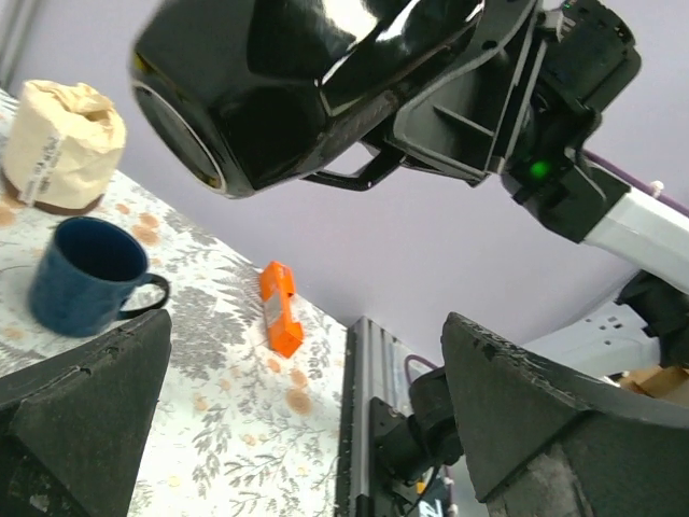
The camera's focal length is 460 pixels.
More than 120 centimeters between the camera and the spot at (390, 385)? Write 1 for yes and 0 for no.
0

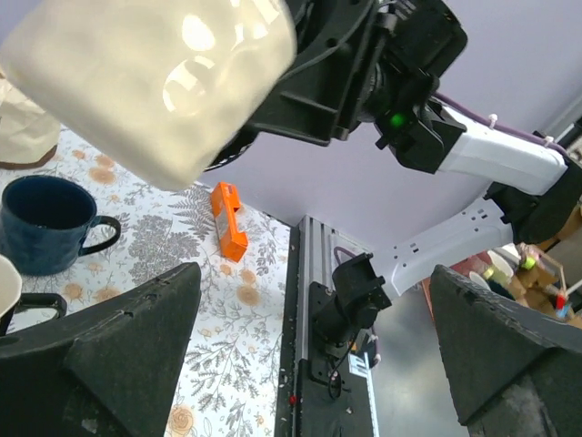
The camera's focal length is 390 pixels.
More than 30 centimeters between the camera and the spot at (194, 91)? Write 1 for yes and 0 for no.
0

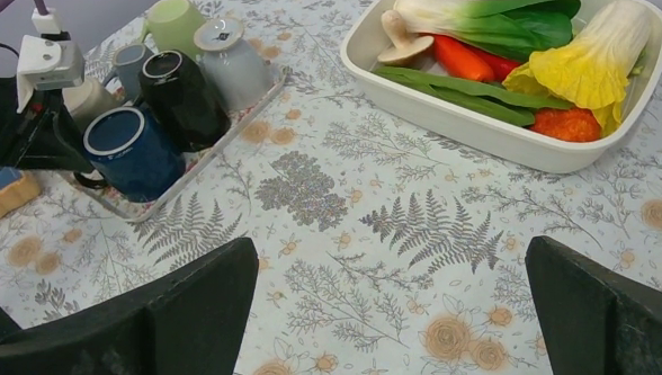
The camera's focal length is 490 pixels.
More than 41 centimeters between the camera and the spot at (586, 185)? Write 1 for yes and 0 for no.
1

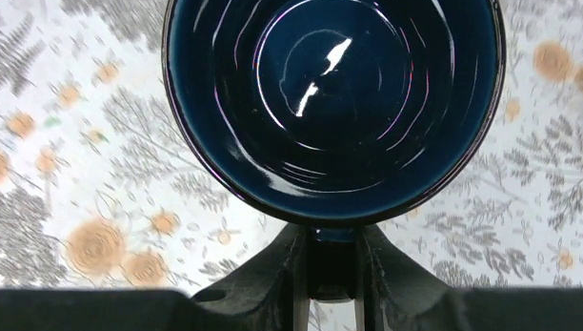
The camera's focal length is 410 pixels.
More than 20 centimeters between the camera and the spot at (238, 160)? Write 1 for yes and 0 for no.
0

